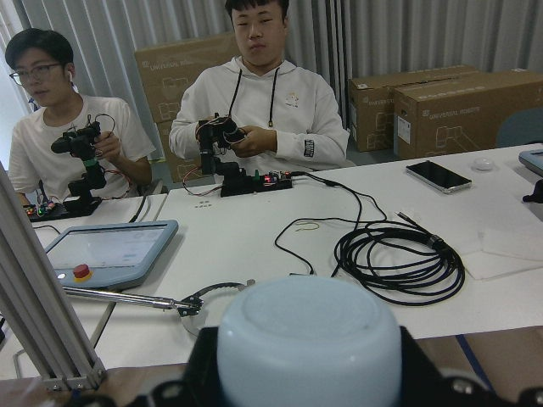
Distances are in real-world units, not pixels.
line length point <461, 104> to point <485, 97>: 0.16 m
camera depth of point <461, 104>: 2.43 m
further back: point <403, 324> or point <330, 91>: point <330, 91>
